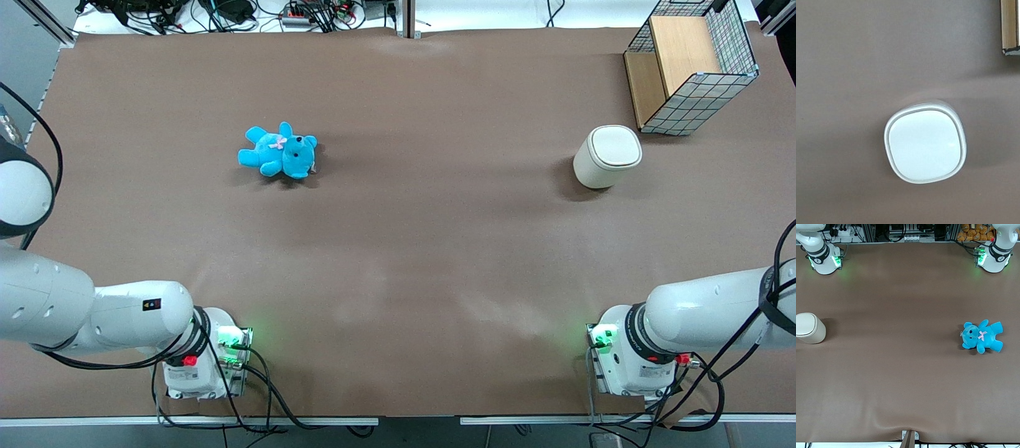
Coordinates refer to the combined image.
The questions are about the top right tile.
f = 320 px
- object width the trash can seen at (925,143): 134 mm
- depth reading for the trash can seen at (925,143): 524 mm
